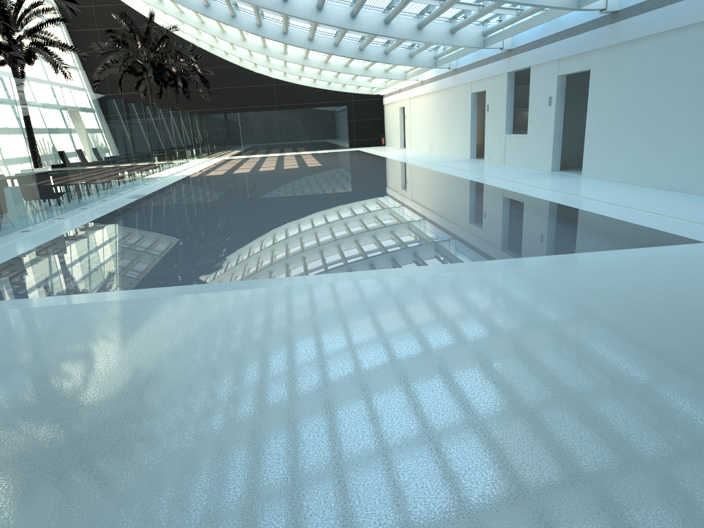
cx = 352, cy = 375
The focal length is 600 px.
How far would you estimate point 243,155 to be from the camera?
1562 inches

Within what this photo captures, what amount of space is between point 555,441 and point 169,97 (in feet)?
140

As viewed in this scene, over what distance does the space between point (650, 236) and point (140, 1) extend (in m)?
33.5

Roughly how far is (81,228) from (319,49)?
1516 centimetres

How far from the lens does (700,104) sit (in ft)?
32.3

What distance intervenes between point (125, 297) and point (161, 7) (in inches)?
1041

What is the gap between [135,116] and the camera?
2051 centimetres

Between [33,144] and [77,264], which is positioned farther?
[33,144]

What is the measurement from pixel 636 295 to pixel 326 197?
9.72 m

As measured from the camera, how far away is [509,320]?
14.7ft

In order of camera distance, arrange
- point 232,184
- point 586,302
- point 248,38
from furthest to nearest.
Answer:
1. point 248,38
2. point 232,184
3. point 586,302

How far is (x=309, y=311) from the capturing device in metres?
5.03

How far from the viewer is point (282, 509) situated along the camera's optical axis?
242cm

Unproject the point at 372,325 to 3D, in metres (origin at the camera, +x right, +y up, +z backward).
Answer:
(0.16, 0.38, -4.56)

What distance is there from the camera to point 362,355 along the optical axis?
157 inches

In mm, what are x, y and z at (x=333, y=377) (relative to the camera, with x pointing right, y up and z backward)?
(-111, -14, -3658)

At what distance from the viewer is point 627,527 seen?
2186 mm

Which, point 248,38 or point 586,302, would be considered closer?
point 586,302

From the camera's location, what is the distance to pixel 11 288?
6738 millimetres

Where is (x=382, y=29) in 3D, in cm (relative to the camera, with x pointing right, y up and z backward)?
(87, 979, -1697)

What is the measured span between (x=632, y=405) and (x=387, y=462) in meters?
1.35

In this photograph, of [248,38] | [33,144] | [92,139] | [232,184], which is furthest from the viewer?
[248,38]
